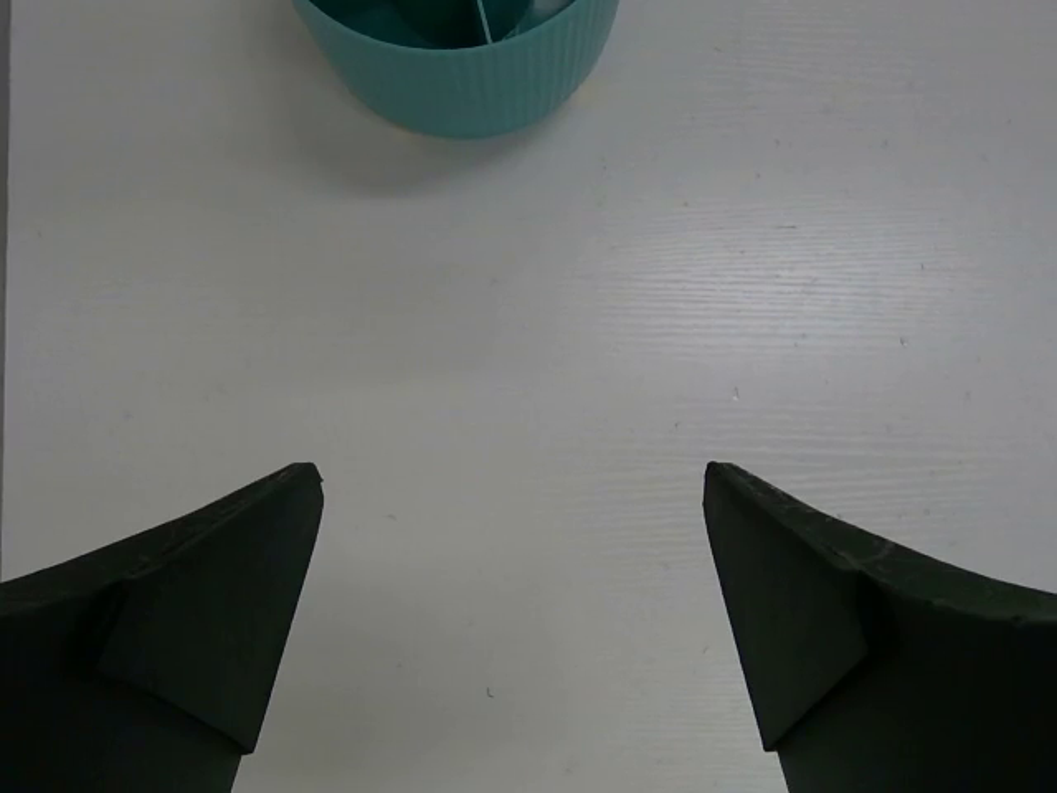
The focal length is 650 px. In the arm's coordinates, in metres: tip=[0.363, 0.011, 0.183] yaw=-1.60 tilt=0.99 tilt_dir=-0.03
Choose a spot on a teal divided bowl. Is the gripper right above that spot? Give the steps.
Teal divided bowl: at (441, 66)
Going straight down, the gripper lands at: (523, 472)
Gap right in the picture ~ -0.027 m
Gap up in the picture ~ 0.152 m
Picture right, in the arm's axes = (cos(yaw), sin(yaw)) = (cos(-1.60), sin(-1.60)) = (-0.029, -1.000)
Picture up, in the arm's axes = (-sin(yaw), cos(yaw)) = (1.000, -0.029)
Move = gap right * picture right + gap up * picture up = -0.027 * (-0.029, -1.000) + 0.152 * (1.000, -0.029) = (0.153, 0.023) m
Goal = tip + move = (0.363, 0.011) + (0.153, 0.023) = (0.516, 0.034) m
Length of the move = sqrt(0.153**2 + 0.023**2) = 0.155 m
Lined up (within 0.02 m)? 0.155 >= 0.02, so no
